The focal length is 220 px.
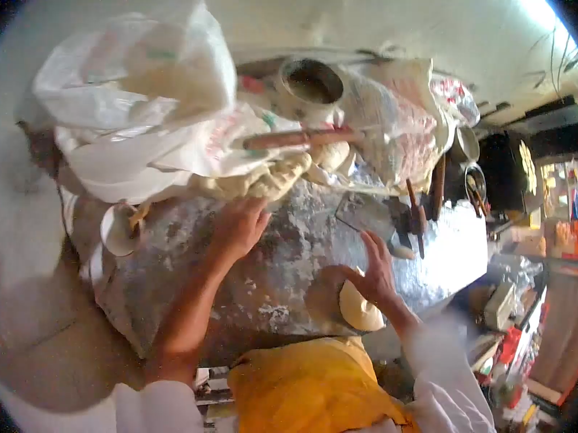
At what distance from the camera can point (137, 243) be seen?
0.44 m

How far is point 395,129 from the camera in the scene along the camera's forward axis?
504 millimetres

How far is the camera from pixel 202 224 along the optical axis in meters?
0.52

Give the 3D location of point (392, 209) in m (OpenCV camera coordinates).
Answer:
(0.306, -0.020, 0.604)

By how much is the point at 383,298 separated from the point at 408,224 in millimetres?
307

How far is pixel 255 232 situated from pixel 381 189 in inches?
15.45

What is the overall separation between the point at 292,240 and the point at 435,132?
508 millimetres

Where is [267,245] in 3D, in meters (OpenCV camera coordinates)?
(-0.054, 0.073, 0.554)

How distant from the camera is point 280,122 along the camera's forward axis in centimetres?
48.3

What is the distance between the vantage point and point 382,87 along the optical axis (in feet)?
1.51

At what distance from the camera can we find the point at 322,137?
0.50m

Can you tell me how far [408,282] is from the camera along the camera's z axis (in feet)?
1.98

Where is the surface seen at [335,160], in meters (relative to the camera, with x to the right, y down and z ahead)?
(0.117, -0.141, 0.539)

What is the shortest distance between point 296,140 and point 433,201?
19.82 inches

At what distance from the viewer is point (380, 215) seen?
599 mm

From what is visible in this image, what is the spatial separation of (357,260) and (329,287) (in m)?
0.10

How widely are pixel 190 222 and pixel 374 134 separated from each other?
52.9cm

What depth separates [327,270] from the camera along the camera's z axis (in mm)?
562
